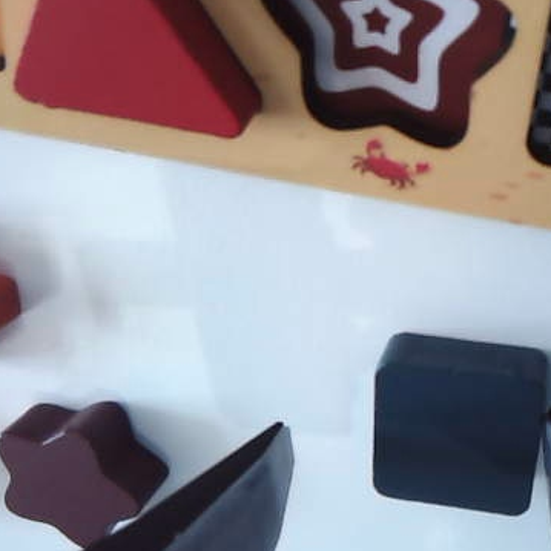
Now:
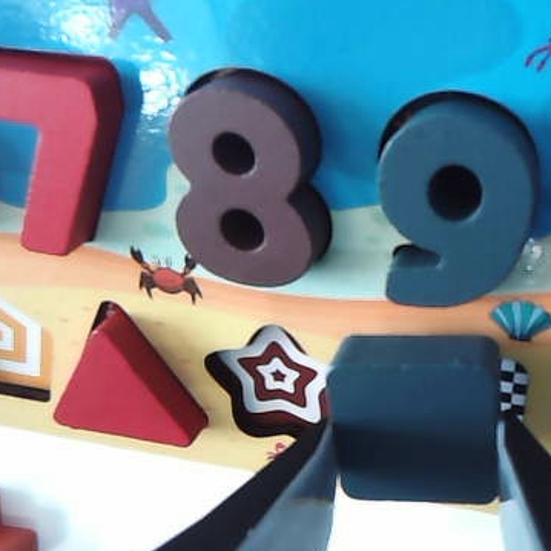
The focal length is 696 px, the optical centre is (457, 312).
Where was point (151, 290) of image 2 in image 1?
out of view
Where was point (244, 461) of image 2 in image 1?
[319, 175]
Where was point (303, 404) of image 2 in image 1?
[412, 78]
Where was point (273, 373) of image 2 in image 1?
[368, 16]
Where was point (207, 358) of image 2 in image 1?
out of view
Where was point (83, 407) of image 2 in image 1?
[61, 70]
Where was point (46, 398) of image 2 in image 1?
[0, 65]
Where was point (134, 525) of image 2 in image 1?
[154, 268]
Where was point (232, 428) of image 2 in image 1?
[300, 115]
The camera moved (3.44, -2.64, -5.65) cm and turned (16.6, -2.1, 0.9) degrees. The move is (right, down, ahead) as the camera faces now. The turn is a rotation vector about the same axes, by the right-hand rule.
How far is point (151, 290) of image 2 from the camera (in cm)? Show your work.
Same point in image 1: out of view, so can't triangulate
Depth by eye ≈ 15.4 cm
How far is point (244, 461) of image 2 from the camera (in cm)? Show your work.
Same point in image 1: (319, 175)
Lens distortion: small
With the camera's turn undone = (319, 175) rotated by (-16.6, 2.1, -0.9) degrees = (347, 381)
Parallax in x = 347 - 244 = 103 px
Pixels from centre = 347 - 457 = -110 px
Depth = (focal length · move right - pixels from centre · move ahead) / parallax = (696 · 3.44 - (-110) · (-5.65)) / 103 = (2394.24 - 621.5) / 103 = 1772.74 / 103 = 17.2 cm
